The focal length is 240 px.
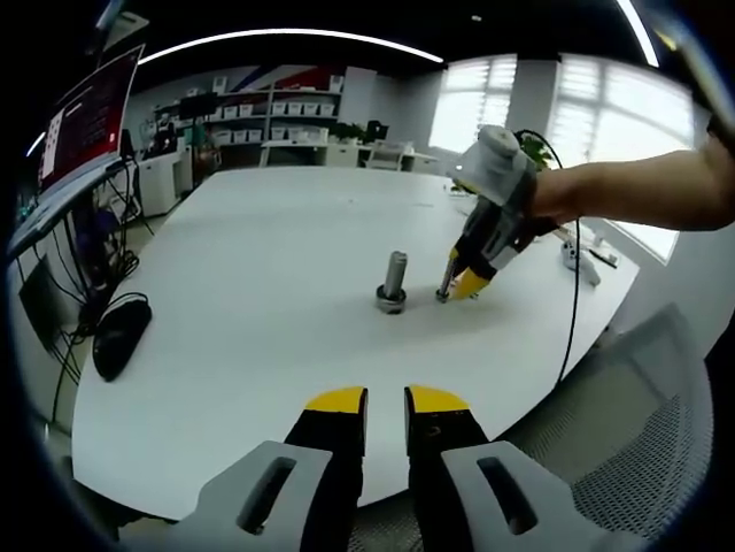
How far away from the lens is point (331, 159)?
2.58 m

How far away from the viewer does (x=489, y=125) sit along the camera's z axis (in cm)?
18.0

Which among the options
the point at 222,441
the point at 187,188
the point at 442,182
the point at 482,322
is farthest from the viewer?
the point at 187,188

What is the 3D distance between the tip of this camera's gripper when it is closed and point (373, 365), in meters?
0.10

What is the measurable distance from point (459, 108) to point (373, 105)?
2.21 metres

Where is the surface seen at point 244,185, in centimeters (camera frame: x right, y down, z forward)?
(-43.9, -30.4, 65.4)

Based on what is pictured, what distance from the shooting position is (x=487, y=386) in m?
0.21

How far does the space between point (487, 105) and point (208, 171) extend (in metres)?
4.54

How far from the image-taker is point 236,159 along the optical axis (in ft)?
12.71

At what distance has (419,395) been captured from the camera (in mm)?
97

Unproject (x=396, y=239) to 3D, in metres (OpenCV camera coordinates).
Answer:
(0.032, -0.075, 0.450)

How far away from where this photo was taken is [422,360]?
22.8cm

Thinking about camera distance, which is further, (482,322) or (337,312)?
(482,322)

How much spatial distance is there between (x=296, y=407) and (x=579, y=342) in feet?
1.30

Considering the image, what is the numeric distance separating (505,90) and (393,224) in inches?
135.96

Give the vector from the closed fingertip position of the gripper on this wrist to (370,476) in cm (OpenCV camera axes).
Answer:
(-0.4, 8.8, 0.5)

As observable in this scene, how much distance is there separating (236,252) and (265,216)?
15.8 cm

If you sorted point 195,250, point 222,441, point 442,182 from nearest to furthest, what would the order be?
point 222,441 < point 195,250 < point 442,182

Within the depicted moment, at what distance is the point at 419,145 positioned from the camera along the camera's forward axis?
414.5 cm

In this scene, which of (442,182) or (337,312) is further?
(442,182)

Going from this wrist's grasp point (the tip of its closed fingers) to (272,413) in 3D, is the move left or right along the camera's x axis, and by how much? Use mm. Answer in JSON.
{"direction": "left", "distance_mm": 82}

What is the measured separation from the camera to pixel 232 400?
0.15m

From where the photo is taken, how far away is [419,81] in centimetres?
380.2

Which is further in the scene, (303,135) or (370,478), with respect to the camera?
(303,135)

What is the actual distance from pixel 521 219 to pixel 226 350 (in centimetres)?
32.8

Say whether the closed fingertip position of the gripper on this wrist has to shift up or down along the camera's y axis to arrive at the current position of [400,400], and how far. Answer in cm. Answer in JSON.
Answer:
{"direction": "down", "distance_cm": 5.2}

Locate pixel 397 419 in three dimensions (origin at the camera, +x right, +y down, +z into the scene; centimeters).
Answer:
(1.5, 11.2, 17.3)
